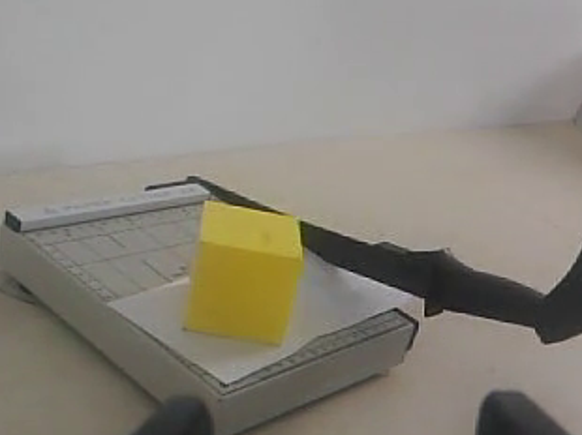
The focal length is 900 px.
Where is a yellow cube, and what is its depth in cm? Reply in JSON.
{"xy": [246, 270], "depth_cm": 52.1}
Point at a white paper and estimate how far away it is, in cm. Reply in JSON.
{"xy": [338, 299], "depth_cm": 61.7}
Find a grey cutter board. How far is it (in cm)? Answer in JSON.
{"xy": [87, 254], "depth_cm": 58.9}
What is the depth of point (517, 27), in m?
1.203
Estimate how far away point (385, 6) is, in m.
0.995
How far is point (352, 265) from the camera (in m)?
0.647
